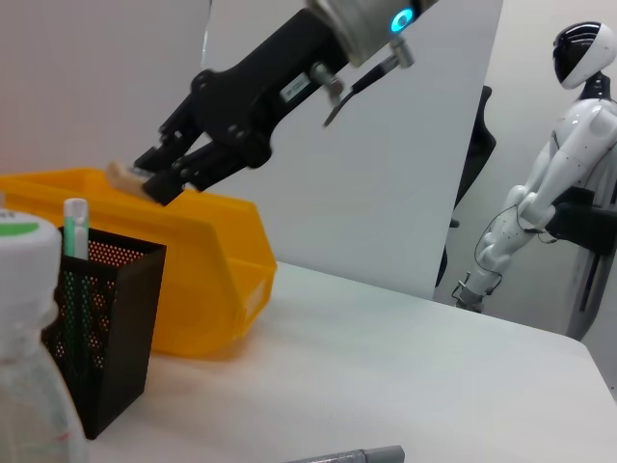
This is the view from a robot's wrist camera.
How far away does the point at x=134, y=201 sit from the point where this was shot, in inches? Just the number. 23.1
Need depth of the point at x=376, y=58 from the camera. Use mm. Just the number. 799
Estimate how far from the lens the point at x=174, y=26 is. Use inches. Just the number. 30.7
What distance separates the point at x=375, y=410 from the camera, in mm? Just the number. 459
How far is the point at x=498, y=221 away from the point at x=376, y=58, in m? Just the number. 1.222
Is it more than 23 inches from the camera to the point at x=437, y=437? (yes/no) no
